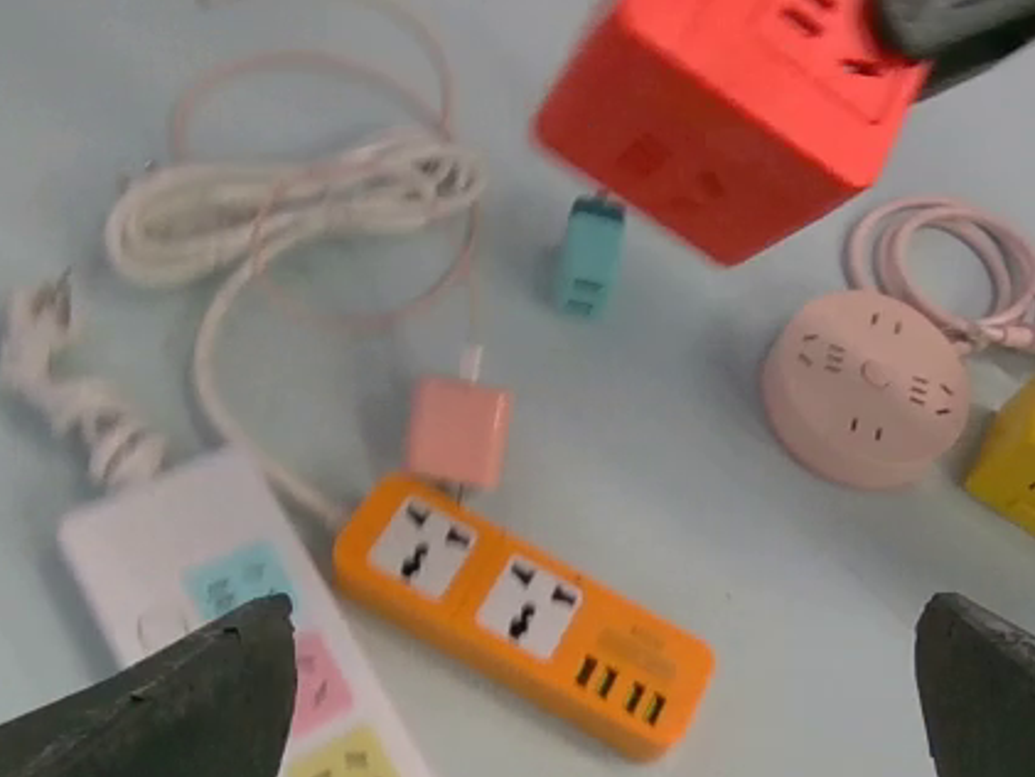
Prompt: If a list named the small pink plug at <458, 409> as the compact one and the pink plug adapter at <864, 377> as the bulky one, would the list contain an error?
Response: No

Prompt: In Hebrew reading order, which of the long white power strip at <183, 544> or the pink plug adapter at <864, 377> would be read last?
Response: The long white power strip

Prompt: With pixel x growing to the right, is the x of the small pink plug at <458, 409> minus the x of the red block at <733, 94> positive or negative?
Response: Negative

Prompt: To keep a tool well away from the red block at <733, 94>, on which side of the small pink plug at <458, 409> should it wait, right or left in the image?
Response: Left

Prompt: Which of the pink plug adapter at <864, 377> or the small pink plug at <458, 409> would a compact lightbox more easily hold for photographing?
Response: The small pink plug

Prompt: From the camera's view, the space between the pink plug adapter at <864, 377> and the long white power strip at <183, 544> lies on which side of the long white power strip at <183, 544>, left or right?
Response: Right

